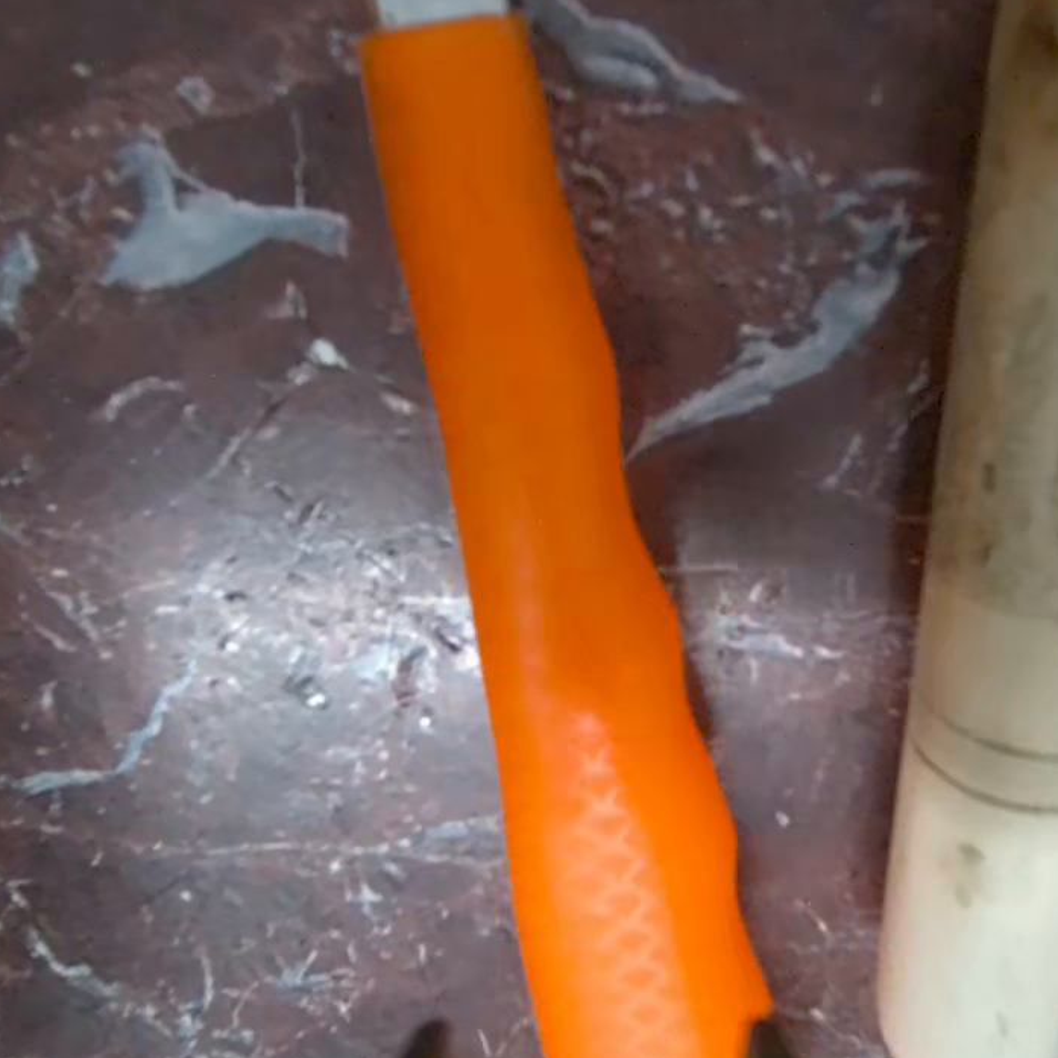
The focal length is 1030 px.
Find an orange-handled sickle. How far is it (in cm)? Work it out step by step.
Pixel: (621, 838)
Edges: (484, 669), (679, 631)
Apparent size = sqrt((679 - 484)**2 + (669 - 631)**2) = 199 px
True size ~ 2.1 cm
Depth = focal length * true size / apparent size = 1030 * 2.1 / 199 = 10.9 cm
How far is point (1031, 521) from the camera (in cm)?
9.5
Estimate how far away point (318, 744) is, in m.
0.13
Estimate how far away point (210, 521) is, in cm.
11.9
